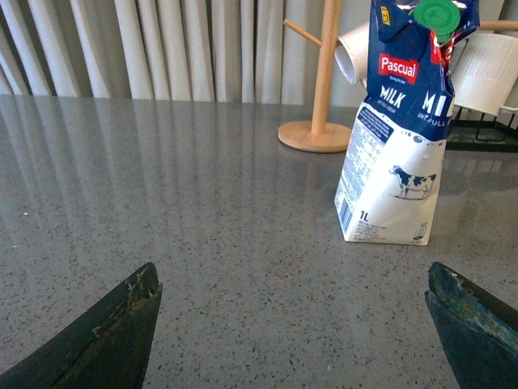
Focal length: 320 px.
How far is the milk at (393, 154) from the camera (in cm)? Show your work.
Actual size ≈ 17.0 cm
Opposite edges: (377, 242), (419, 23)
Apparent size = √((419 - 377)² + (242 - 23)²) = 223 px
Depth = focal length × actual size / apparent size = 320 × 17.0 / 223 = 24.4 cm
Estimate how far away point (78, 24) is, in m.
0.638
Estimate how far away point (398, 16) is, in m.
0.213
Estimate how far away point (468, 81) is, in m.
0.459
